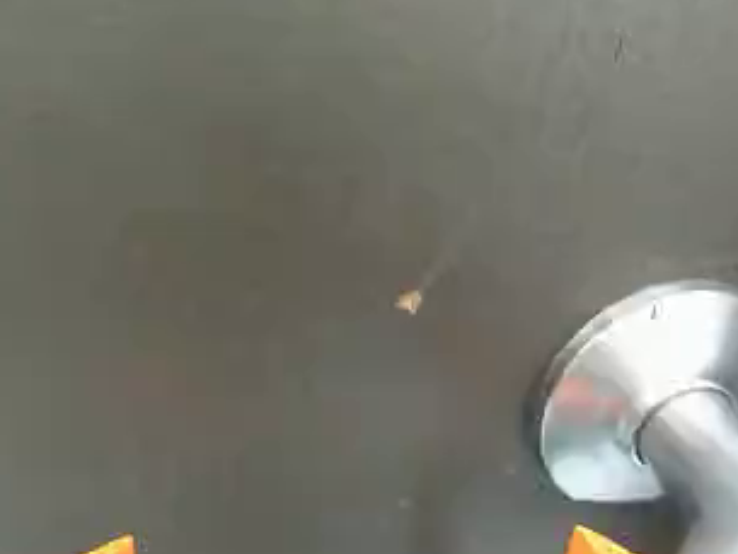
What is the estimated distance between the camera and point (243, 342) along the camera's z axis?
17.8 cm

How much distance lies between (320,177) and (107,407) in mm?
98

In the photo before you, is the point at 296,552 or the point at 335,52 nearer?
the point at 335,52

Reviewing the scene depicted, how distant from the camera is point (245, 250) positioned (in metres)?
0.170

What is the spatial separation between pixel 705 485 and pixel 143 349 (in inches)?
6.62

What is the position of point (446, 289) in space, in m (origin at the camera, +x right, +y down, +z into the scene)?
(0.023, 0.005, 0.179)

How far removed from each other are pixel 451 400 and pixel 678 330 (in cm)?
7.1

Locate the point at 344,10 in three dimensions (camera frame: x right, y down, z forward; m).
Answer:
(-0.006, -0.061, 0.157)

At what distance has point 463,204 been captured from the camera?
0.173m

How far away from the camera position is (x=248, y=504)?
0.635ft

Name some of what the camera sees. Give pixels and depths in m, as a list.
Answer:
- silver lever handle [734,494]: 0.148 m

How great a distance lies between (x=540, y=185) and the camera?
173 millimetres

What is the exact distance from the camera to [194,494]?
7.50 inches

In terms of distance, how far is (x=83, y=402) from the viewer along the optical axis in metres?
0.177

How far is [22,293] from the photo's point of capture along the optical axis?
16.7 centimetres

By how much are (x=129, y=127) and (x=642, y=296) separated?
0.153 metres
